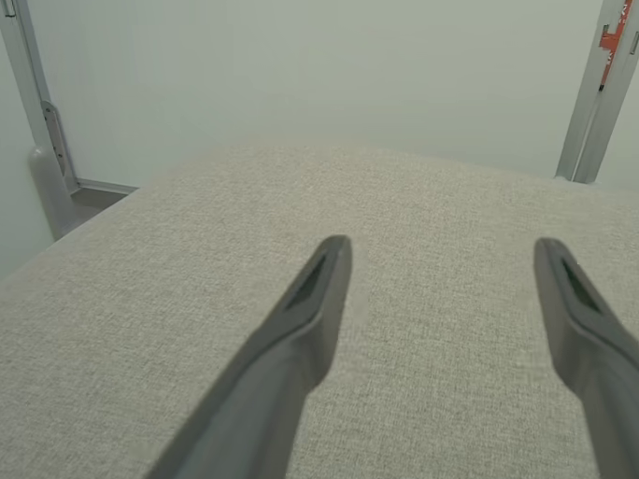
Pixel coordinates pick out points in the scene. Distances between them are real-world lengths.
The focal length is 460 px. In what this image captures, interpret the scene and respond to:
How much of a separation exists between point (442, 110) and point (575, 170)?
265mm

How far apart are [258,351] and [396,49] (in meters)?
0.757

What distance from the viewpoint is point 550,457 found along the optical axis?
0.656 ft

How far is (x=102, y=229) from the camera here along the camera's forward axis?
39.7cm

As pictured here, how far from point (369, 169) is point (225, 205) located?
14.4 centimetres

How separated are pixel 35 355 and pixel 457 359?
0.226 m

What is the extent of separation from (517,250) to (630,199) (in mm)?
188

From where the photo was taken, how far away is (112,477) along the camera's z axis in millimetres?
217

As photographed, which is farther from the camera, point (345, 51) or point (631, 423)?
point (345, 51)

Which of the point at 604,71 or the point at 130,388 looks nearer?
the point at 130,388

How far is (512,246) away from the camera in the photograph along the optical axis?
33.1 cm

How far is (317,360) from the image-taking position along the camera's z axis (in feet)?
0.279

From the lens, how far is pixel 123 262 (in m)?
0.343

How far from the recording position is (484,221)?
14.29 inches

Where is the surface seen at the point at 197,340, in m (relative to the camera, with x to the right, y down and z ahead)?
(-0.066, 0.056, 0.276)

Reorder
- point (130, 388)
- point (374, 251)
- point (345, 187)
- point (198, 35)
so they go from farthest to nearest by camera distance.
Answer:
point (198, 35)
point (345, 187)
point (374, 251)
point (130, 388)

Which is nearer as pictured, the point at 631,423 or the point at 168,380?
the point at 631,423

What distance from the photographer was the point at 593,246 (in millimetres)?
328

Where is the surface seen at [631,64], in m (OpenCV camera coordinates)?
(0.488, -0.281, 0.626)

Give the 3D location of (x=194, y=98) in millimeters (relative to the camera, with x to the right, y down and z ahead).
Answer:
(-226, -264, 909)

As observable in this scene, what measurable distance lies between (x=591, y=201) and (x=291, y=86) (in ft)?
1.922

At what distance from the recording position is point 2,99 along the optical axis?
71.6 cm

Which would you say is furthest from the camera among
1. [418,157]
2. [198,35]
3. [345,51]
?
[198,35]
